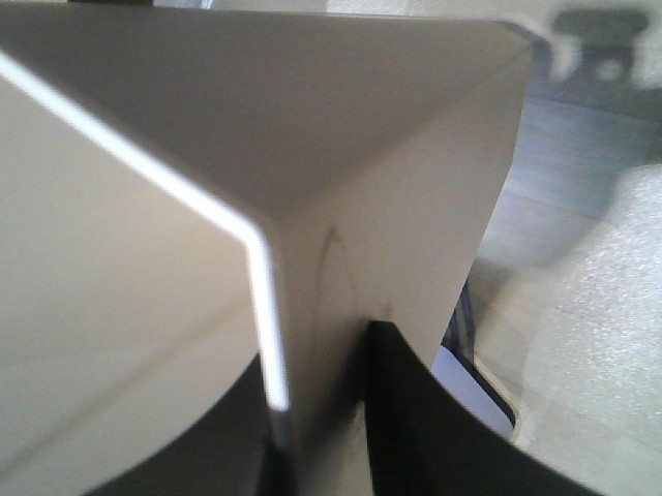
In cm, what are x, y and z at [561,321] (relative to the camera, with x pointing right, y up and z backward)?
(31.1, -12.5, -71.4)

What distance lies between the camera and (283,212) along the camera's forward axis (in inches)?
3.18

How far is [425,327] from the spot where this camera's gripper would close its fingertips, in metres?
0.091

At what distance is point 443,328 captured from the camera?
0.857ft

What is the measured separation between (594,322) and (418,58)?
0.618 m

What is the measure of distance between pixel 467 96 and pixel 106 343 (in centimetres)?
24.6

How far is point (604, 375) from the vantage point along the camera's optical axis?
0.693 meters

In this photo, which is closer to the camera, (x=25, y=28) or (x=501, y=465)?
(x=501, y=465)

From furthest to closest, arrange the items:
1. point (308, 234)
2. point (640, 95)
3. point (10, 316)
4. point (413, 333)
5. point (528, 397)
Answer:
point (528, 397)
point (640, 95)
point (10, 316)
point (413, 333)
point (308, 234)

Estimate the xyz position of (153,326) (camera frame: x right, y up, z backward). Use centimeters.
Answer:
(-11.0, -5.7, -31.0)

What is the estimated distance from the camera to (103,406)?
10.68 inches

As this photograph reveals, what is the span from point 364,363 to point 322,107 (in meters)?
0.063

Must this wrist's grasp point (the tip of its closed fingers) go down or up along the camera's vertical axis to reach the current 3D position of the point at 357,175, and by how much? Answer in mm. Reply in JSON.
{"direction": "up", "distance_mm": 41}

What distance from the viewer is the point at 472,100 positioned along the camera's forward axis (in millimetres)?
179

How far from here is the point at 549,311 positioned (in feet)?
2.363

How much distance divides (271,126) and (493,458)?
7.2 cm

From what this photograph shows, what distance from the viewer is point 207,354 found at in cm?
30.6

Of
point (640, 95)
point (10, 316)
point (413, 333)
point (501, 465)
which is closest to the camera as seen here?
point (501, 465)

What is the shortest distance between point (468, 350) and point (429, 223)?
67.9 cm

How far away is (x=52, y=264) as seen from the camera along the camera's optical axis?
11.02 inches

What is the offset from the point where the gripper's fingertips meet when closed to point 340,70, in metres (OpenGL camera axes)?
(0.002, 0.078, -0.031)

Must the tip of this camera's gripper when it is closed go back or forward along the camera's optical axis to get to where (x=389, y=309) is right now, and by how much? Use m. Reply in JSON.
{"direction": "forward", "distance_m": 0.024}

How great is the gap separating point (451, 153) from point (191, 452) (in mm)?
129

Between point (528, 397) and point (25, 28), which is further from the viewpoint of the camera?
point (528, 397)

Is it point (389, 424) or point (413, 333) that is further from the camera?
point (413, 333)

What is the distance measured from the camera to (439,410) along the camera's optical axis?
3.14 inches

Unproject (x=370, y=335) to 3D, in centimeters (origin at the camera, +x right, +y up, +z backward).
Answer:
(0.8, -2.2, -11.0)
